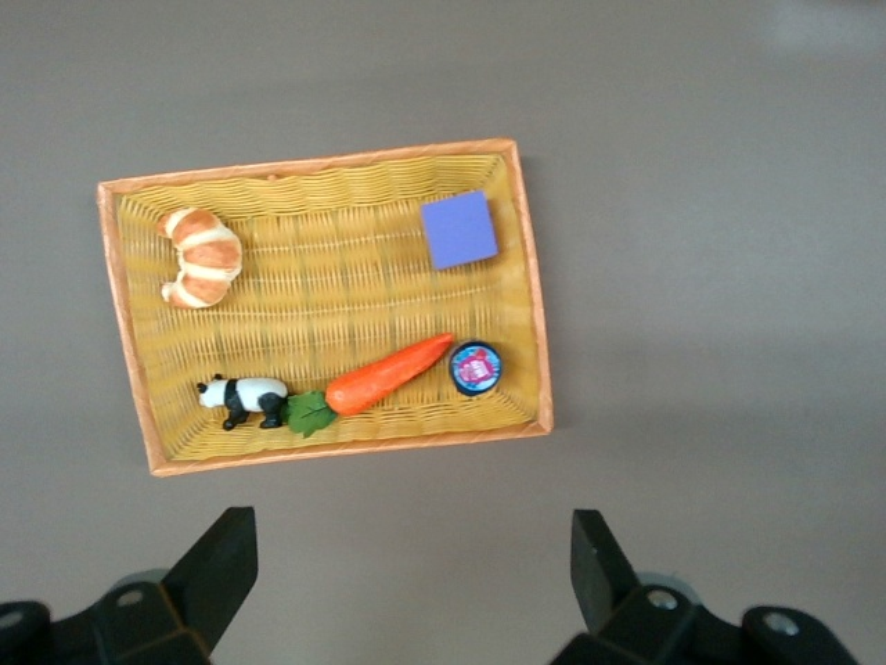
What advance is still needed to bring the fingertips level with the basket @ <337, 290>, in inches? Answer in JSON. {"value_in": 16.0}
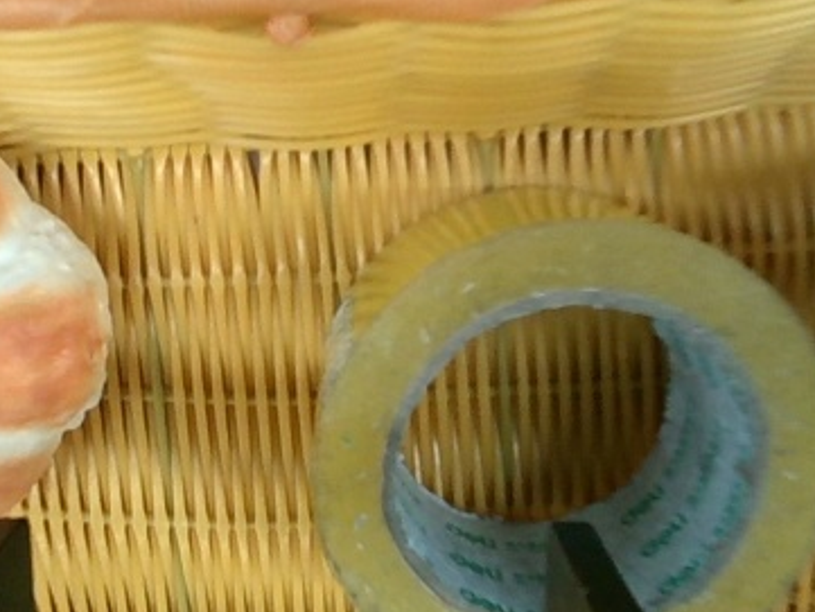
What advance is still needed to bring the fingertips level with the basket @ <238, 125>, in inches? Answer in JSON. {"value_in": 2.1}
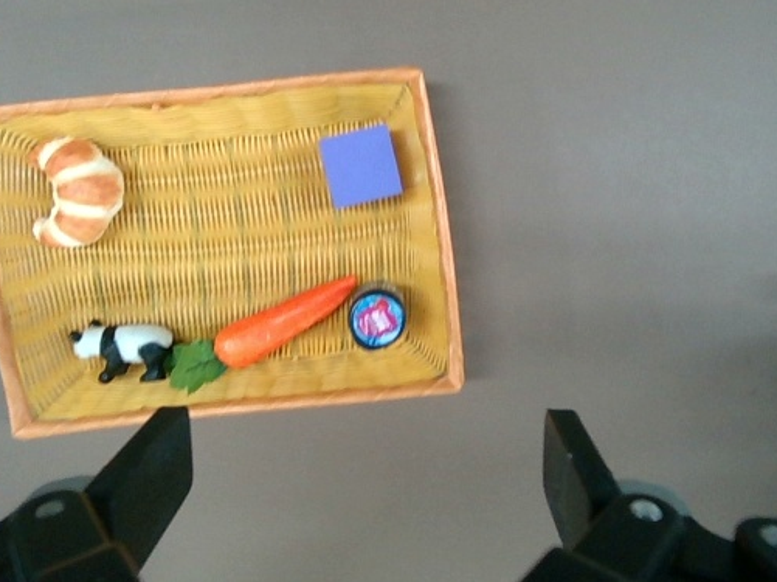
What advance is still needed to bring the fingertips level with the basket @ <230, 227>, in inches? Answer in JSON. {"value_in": 16.1}
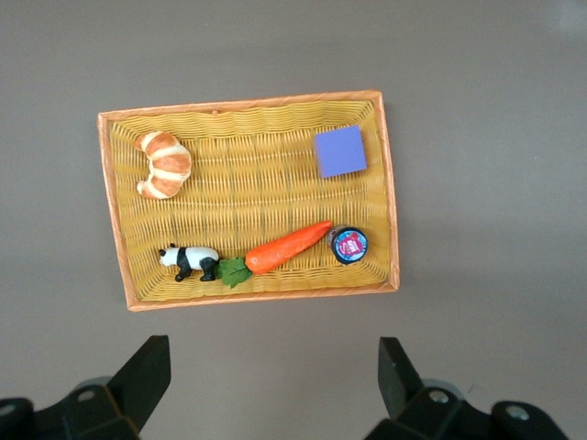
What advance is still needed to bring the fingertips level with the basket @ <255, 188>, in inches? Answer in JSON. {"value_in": 15.7}
